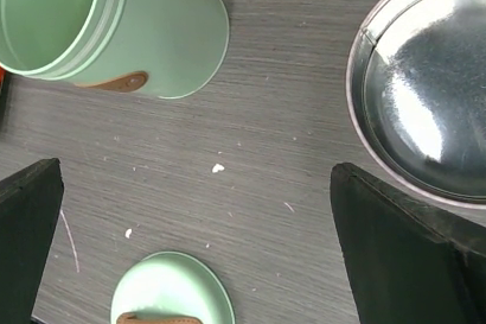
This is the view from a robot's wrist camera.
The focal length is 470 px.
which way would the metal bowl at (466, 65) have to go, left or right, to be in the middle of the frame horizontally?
left
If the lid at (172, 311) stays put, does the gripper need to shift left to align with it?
Yep
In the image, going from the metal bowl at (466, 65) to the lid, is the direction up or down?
down
